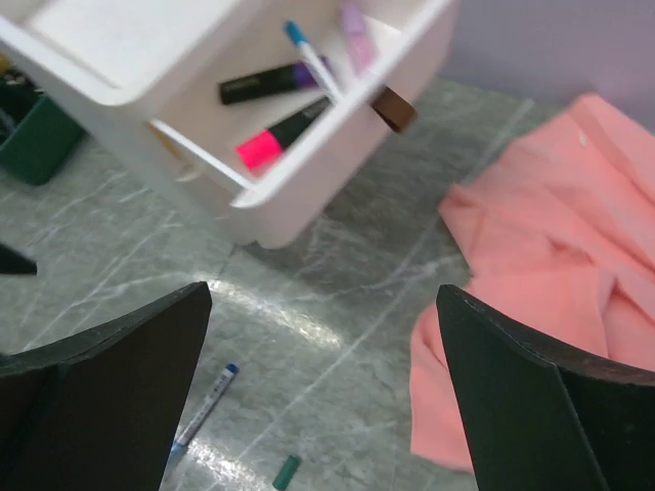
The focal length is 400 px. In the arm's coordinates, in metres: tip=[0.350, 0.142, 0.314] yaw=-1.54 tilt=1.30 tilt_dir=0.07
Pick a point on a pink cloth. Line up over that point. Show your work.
Pink cloth: at (554, 227)
Where the gripper would land: (375, 378)
Error right in the picture ~ 0.200 m
Error up in the picture ~ 0.150 m
Picture right, in the arm's axes = (cos(yaw), sin(yaw)) = (cos(-1.54), sin(-1.54)) = (0.031, -1.000)
Picture up, in the arm's axes = (-sin(yaw), cos(yaw)) = (1.000, 0.031)
Move = error right * picture right + error up * picture up = 0.200 * (0.031, -1.000) + 0.150 * (1.000, 0.031) = (0.156, -0.195) m
New position = tip + move = (0.350, 0.142) + (0.156, -0.195) = (0.506, -0.053) m
Distance to move = sqrt(0.156**2 + (-0.195)**2) = 0.250 m
Lined up before moving (within 0.02 m)? 0.250 >= 0.02, so no
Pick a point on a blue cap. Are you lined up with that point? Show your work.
Blue cap: at (292, 30)
Where the gripper would land: (375, 378)
Error right in the picture ~ -0.053 m
Error up in the picture ~ 0.284 m
Picture right, in the arm's axes = (cos(yaw), sin(yaw)) = (cos(-1.54), sin(-1.54)) = (0.031, -1.000)
Picture up, in the arm's axes = (-sin(yaw), cos(yaw)) = (1.000, 0.031)
Move = error right * picture right + error up * picture up = -0.053 * (0.031, -1.000) + 0.284 * (1.000, 0.031) = (0.282, 0.062) m
New position = tip + move = (0.350, 0.142) + (0.282, 0.062) = (0.632, 0.204) m
Distance to move = sqrt(0.282**2 + 0.062**2) = 0.289 m
Lined up (within 0.02 m)? 0.289 >= 0.02, so no
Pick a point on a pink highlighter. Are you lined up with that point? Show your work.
Pink highlighter: at (362, 51)
Where the gripper would land: (375, 378)
Error right in the picture ~ 0.009 m, after correcting for the viewing angle (in raw pixels, the point is left of the landing spot)
Error up in the picture ~ 0.269 m
Picture right, in the arm's axes = (cos(yaw), sin(yaw)) = (cos(-1.54), sin(-1.54)) = (0.031, -1.000)
Picture up, in the arm's axes = (-sin(yaw), cos(yaw)) = (1.000, 0.031)
Move = error right * picture right + error up * picture up = 0.009 * (0.031, -1.000) + 0.269 * (1.000, 0.031) = (0.269, -0.001) m
New position = tip + move = (0.350, 0.142) + (0.269, -0.001) = (0.619, 0.141) m
Distance to move = sqrt(0.269**2 + (-0.001)**2) = 0.269 m
Lined up (within 0.02 m)? 0.269 >= 0.02, so no
